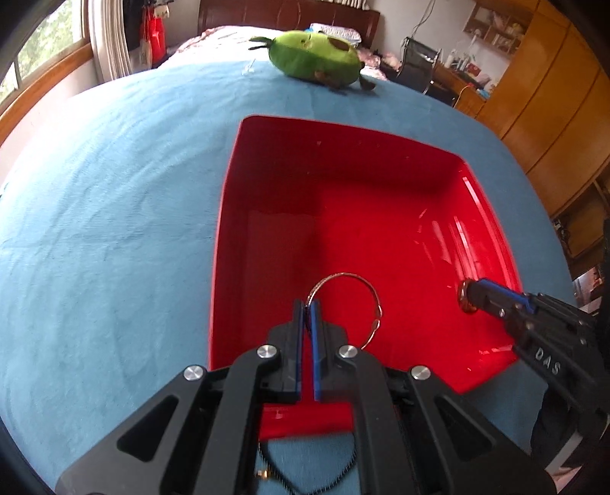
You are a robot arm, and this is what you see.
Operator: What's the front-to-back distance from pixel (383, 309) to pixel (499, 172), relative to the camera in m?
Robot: 0.194 metres
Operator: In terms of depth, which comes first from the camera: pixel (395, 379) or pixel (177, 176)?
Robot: Pixel (395, 379)
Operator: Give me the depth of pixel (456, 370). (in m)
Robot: 0.170 metres
